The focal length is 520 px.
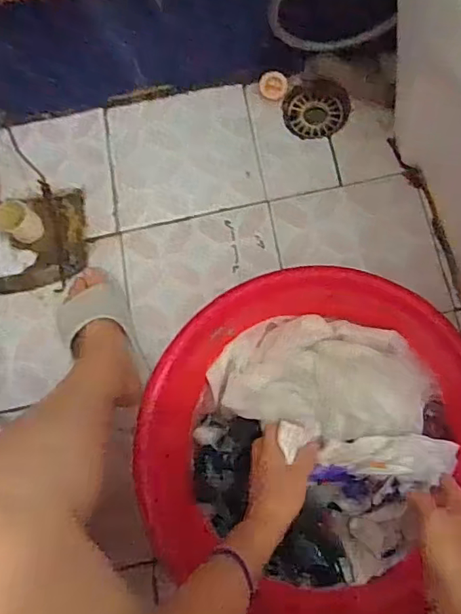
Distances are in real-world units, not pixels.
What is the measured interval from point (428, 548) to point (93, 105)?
2.800 ft

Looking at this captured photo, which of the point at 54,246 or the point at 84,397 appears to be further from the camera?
the point at 54,246

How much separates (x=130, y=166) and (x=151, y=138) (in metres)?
0.060

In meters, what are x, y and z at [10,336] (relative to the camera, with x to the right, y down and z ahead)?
(-0.324, 0.044, 0.872)

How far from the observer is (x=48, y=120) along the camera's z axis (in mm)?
964

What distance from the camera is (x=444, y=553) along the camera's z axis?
0.433 metres

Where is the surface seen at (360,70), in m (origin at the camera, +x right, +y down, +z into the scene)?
(0.232, -0.419, 0.882)

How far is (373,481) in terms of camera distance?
0.625 meters

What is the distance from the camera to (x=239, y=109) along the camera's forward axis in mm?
897

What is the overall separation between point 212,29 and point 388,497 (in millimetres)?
766

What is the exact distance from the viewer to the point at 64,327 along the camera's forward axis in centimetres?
83.9

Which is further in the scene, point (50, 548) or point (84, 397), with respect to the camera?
point (84, 397)

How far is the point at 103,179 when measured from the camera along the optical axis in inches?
36.19

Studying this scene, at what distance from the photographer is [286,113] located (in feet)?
2.899

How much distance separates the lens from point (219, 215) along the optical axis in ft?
2.827

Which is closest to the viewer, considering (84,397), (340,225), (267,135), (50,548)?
(50,548)

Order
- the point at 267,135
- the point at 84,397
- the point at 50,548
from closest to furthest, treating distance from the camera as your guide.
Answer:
the point at 50,548 < the point at 84,397 < the point at 267,135

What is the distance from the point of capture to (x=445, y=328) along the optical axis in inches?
22.91

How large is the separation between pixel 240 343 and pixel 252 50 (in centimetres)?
51.4

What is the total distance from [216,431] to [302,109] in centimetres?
55.4

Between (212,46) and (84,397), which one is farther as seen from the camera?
(212,46)

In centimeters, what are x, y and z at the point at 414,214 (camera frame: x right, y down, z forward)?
(28.5, -14.3, 76.0)

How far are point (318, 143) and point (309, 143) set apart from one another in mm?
16
